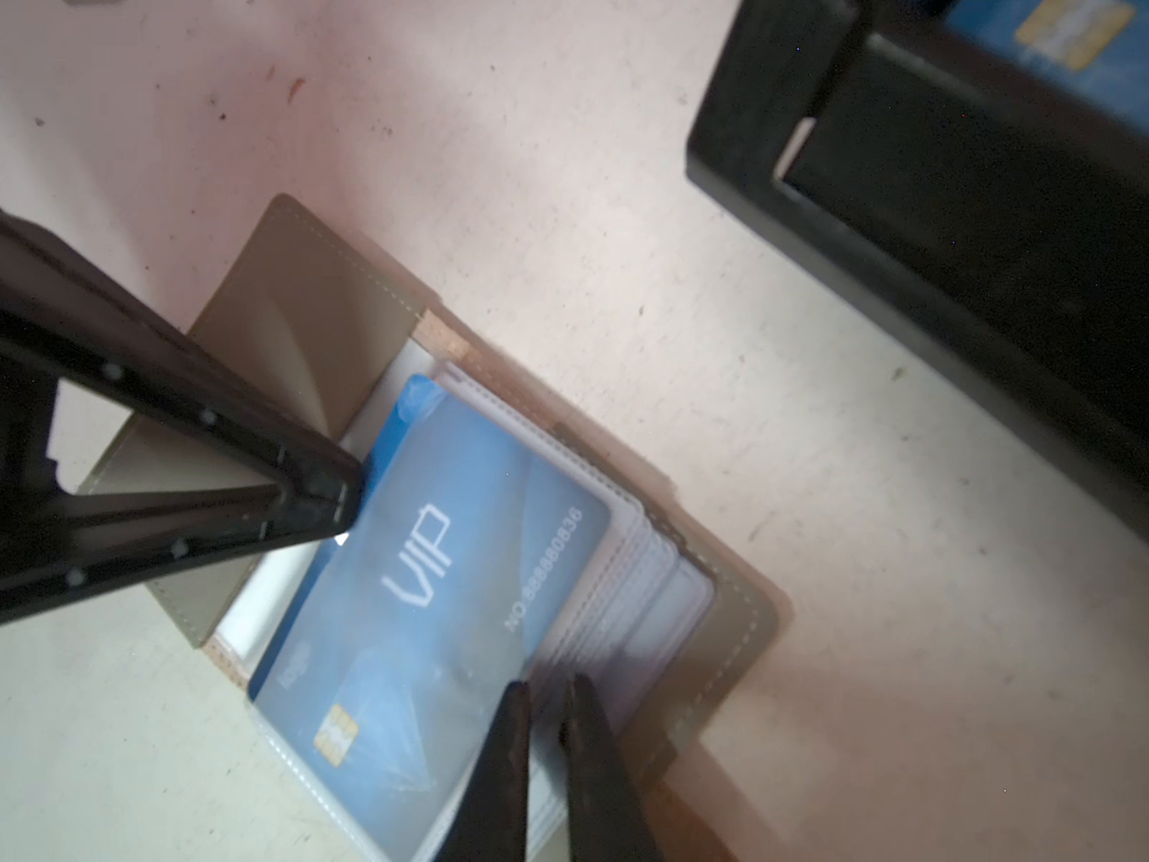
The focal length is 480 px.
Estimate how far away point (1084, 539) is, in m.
0.079
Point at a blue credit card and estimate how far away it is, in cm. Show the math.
Pixel: (424, 608)
Endpoints: (317, 776), (518, 440)
Size in the image = √((518 − 317)² + (776 − 440)²) = 392 px
Actual size ≈ 8.4 cm
Distance from the camera = focal length × actual size ÷ size in the image = 480 × 8.4 ÷ 392 = 10.3 cm
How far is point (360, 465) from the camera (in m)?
0.111
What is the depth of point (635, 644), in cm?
9.4
